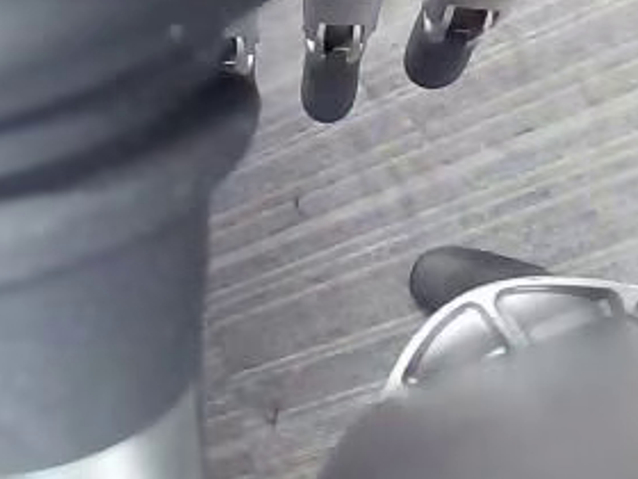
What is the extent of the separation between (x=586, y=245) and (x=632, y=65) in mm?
147

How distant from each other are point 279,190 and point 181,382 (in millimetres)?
563

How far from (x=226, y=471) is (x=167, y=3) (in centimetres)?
58.0

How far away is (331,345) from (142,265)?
21.42 inches

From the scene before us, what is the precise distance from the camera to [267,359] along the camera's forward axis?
59.9 centimetres

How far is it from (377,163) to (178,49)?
22.27 inches

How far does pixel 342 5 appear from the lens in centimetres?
19.2

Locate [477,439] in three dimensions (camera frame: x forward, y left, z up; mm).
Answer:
(155, -32, -41)

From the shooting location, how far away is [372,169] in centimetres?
61.4

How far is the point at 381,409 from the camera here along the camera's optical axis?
17.8 centimetres

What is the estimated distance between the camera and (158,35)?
0.052 meters

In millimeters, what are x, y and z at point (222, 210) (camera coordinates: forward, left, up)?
(632, 88, 26)

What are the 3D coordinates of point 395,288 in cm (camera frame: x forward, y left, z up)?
(59.2, -6.0, -4.0)

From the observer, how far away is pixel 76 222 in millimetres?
50

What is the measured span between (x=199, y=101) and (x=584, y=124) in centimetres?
58.1

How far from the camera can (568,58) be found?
604 millimetres

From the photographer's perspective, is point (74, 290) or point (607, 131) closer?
point (74, 290)

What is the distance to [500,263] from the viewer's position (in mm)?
568

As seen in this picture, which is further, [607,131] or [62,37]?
[607,131]

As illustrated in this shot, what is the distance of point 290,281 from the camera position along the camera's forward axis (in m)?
0.608

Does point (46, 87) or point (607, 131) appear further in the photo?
point (607, 131)
